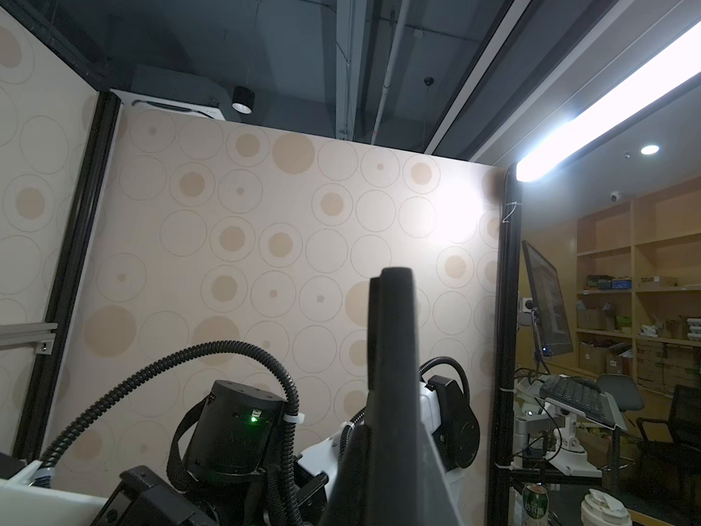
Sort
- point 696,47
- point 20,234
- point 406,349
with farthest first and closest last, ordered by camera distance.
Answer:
point 20,234 > point 696,47 > point 406,349

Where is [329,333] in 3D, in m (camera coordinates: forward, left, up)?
(0.793, 0.047, -0.159)

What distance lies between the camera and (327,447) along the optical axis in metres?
0.352

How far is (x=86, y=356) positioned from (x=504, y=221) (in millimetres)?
1026

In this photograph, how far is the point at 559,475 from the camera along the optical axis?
3.632 feet

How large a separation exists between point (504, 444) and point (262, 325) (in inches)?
25.24

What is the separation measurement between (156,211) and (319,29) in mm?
2845

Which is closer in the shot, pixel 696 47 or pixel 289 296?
pixel 696 47

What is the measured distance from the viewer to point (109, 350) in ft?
2.547

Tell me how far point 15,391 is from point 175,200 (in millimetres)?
454

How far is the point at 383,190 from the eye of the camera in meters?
0.831

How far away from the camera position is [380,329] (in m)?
0.083

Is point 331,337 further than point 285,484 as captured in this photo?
Yes

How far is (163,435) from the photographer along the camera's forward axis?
76.0 cm

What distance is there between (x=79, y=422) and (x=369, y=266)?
620 millimetres

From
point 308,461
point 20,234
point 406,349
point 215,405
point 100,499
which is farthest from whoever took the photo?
point 20,234

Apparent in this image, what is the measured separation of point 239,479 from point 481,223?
770mm

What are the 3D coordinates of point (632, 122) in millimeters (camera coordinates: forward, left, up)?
(466, -458, 214)

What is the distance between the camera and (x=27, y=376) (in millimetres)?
735

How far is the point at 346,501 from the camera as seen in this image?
65 mm

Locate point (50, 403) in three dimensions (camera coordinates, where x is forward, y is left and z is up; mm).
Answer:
(753, 620, -273)

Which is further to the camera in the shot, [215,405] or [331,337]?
[331,337]

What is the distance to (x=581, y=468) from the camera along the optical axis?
1.131 metres
